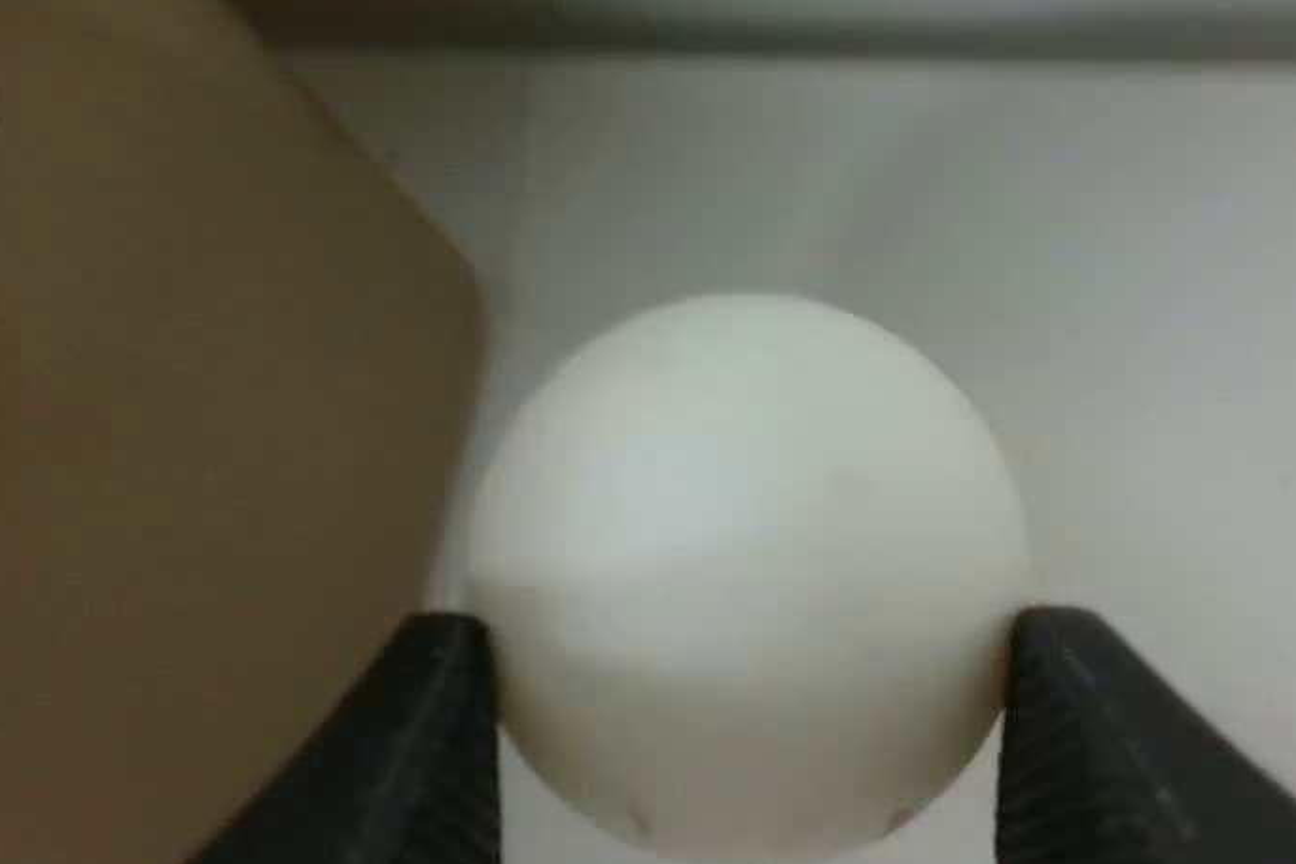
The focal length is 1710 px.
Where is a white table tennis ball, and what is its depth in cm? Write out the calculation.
Pixel: (744, 587)
Endpoints: (672, 304), (830, 853)
Apparent size = √((830 − 672)² + (853 − 304)²) = 571 px
Real size ≈ 3.9 cm
Depth = focal length × real size ÷ apparent size = 1710 × 3.9 ÷ 571 = 11.7 cm
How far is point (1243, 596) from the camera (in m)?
0.131
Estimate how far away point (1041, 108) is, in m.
0.157
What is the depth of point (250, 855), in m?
0.085
